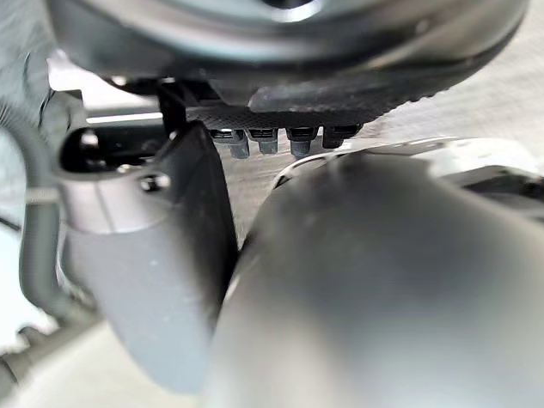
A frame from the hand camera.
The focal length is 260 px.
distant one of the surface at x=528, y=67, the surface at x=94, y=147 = The surface at x=528, y=67.
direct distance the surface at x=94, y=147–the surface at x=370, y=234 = 70 millimetres.
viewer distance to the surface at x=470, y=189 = 111 millimetres.
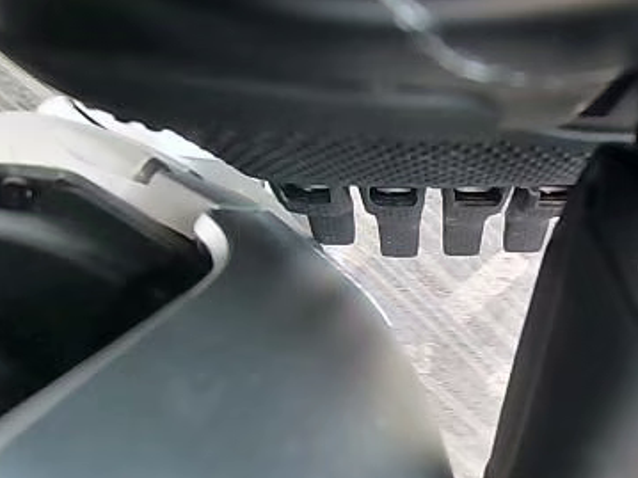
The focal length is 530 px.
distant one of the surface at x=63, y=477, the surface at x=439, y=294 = The surface at x=439, y=294.
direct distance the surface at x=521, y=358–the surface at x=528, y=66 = 44 millimetres.
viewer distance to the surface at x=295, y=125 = 63 millimetres.
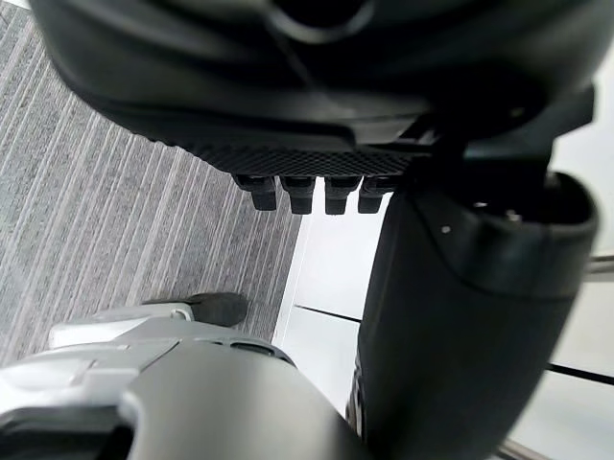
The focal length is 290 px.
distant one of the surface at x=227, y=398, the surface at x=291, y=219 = The surface at x=291, y=219.
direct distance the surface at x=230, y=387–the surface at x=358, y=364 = 33 millimetres.
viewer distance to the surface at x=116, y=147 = 549 millimetres.
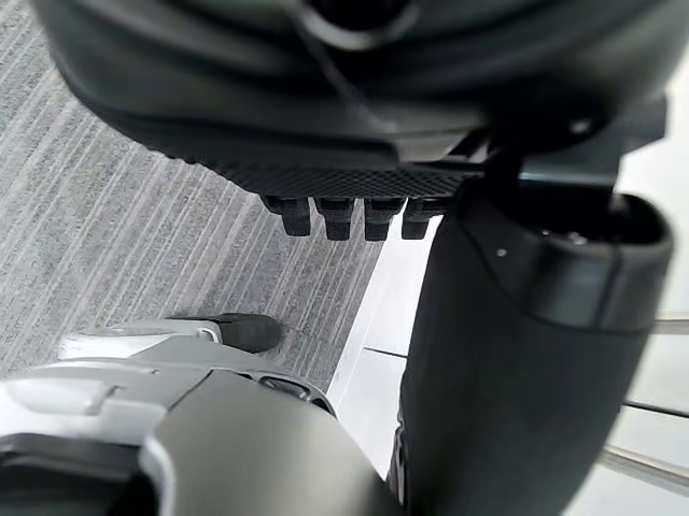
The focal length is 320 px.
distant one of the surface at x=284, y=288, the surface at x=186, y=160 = The surface at x=284, y=288.
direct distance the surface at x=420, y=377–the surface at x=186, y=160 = 66 millimetres.
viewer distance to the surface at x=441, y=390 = 62 millimetres.
